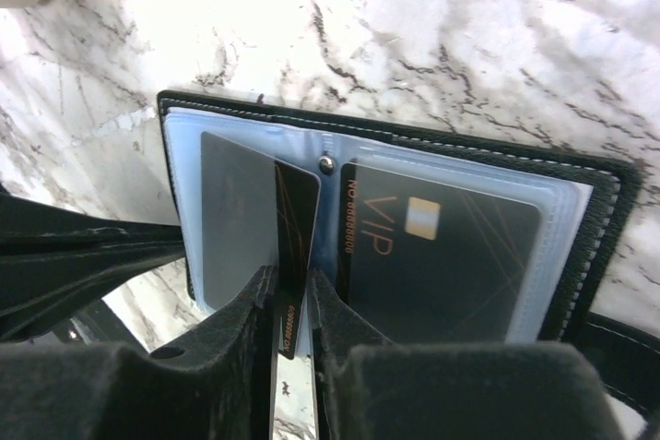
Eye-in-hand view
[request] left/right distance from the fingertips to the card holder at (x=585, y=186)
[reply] 6.9 centimeters to the right
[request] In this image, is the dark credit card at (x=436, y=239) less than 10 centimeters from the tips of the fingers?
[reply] Yes
